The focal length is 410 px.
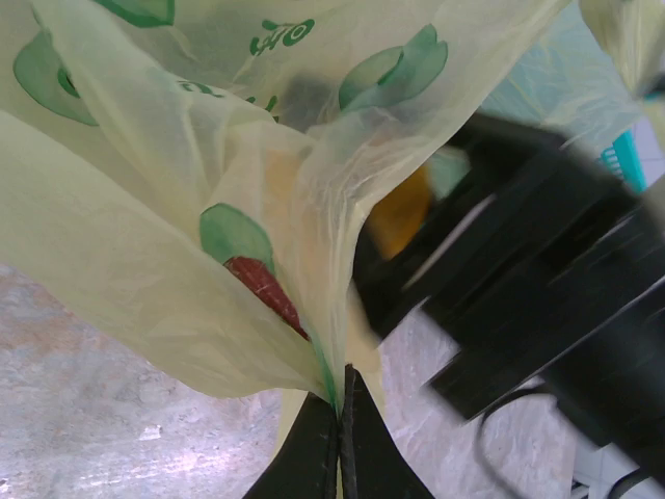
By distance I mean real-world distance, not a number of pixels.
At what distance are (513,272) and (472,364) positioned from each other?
0.078 feet

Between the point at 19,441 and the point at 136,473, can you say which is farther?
the point at 136,473

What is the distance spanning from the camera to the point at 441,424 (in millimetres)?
405

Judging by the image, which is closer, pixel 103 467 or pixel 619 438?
pixel 619 438

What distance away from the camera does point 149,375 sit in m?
0.225

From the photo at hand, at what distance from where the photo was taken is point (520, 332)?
0.090 metres

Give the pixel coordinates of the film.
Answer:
(260,209)

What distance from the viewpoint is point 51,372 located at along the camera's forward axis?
0.642 feet

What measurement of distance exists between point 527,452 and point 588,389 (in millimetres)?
521

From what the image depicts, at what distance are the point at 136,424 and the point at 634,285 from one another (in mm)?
236

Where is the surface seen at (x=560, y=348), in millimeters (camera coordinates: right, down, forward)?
(49, 21, 86)

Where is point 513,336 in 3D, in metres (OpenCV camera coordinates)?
(0.041, 0.019, 0.091)

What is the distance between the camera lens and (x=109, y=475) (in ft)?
0.700

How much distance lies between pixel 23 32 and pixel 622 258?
24.0 centimetres

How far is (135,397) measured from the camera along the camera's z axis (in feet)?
0.725

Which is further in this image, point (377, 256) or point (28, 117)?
point (28, 117)

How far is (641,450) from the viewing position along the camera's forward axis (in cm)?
10.5

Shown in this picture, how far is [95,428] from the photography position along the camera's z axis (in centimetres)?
20.9
